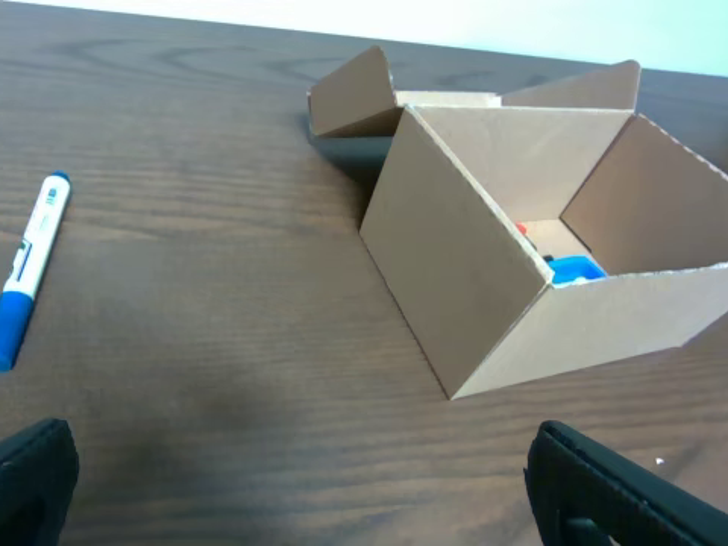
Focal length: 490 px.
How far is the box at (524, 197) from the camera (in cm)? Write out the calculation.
Real size ≈ 21.3 cm
Edges: (383, 273), (657, 126)
Size in the image = √((657 − 383)² + (273 − 126)²) = 311 px
Depth = focal length × real size ÷ size in the image = 490 × 21.3 ÷ 311 = 33.6 cm
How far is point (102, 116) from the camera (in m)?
0.388
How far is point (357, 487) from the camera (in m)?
0.226
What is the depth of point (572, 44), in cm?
69.2
